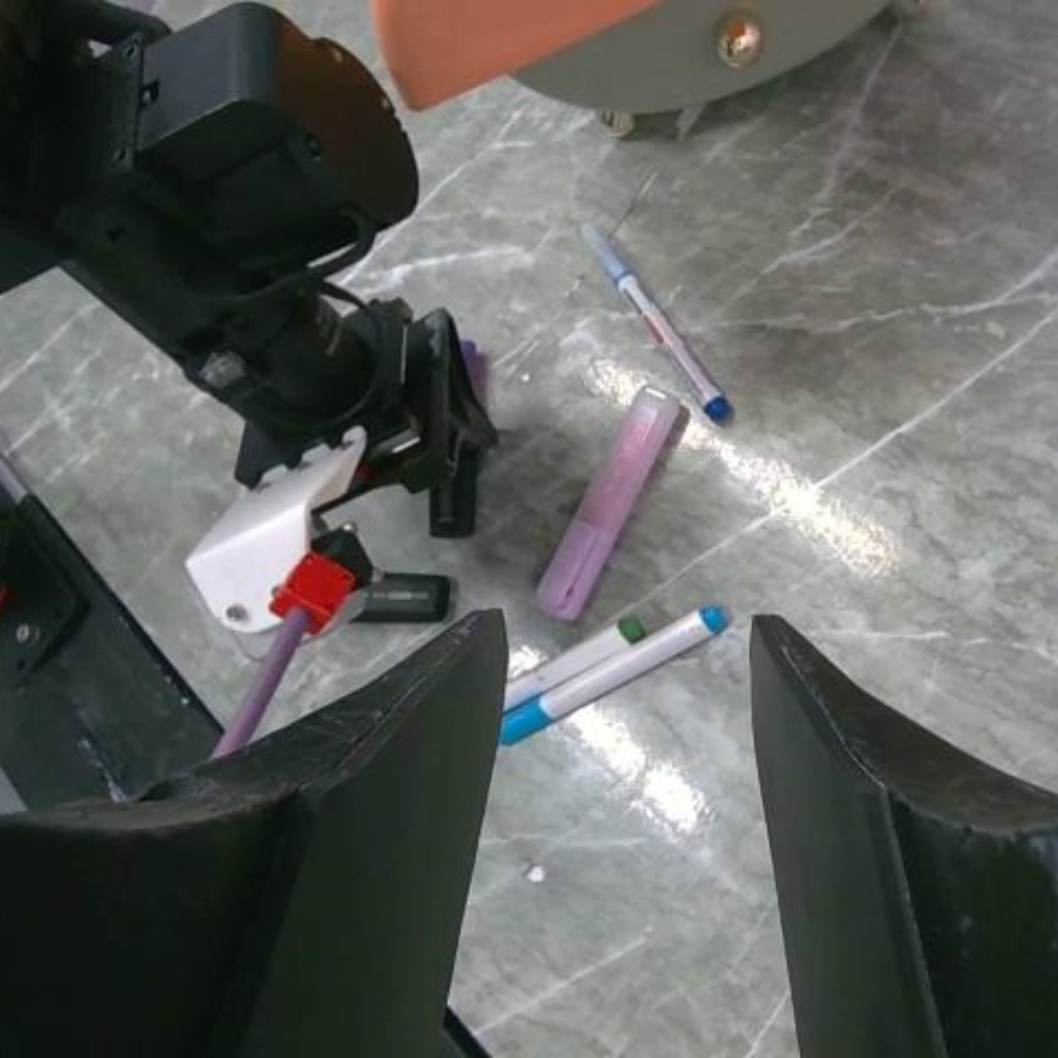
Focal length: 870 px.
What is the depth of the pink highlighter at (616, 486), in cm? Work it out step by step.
Actual size ≈ 11.6 cm
Edges: (553, 614), (663, 393)
Size in the image = sqrt((663 - 553)^2 + (614 - 393)^2) = 247 px
Distance = focal length * actual size / size in the image = 870 * 11.6 / 247 = 40.9 cm
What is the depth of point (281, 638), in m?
0.29
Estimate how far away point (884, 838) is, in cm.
6.4
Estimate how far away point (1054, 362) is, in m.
0.36
